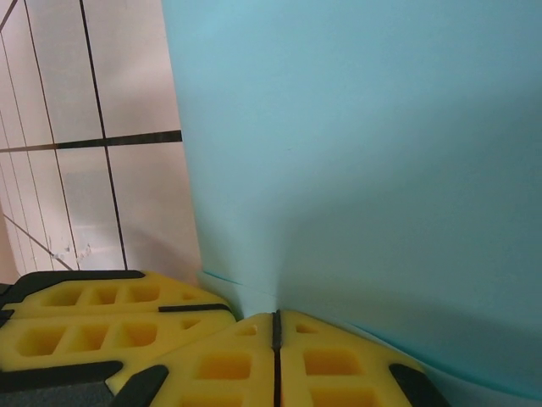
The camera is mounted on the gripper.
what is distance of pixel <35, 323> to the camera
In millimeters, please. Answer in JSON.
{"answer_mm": 91}
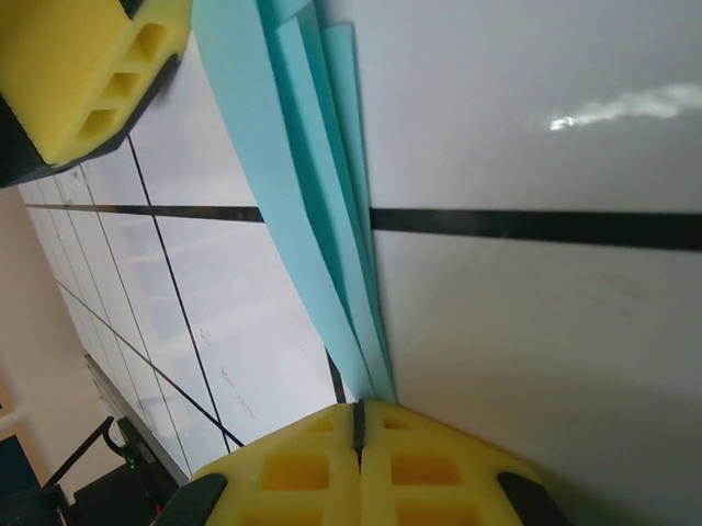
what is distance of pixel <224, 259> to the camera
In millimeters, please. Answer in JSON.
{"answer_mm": 129}
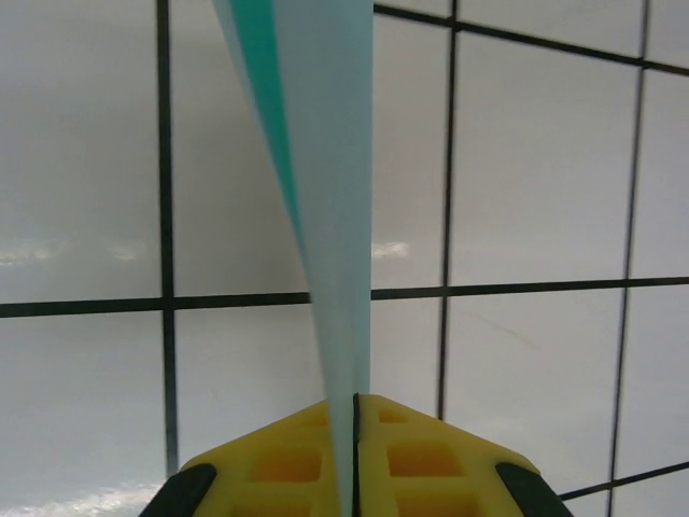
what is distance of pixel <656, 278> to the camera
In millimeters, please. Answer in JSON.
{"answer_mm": 206}
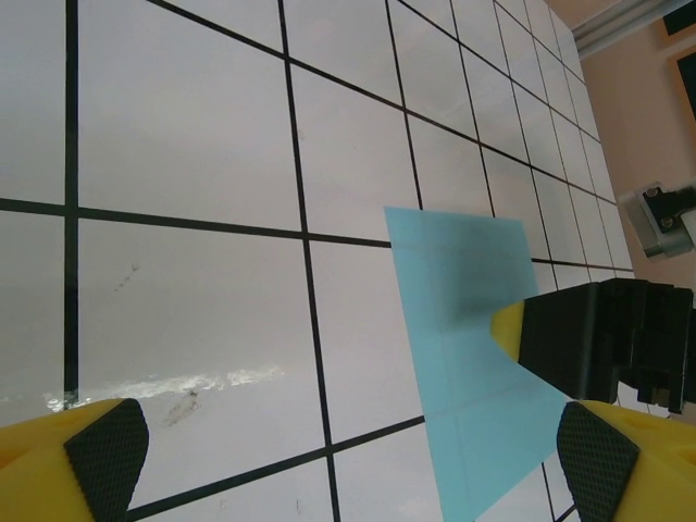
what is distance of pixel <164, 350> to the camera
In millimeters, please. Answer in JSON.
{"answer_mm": 155}
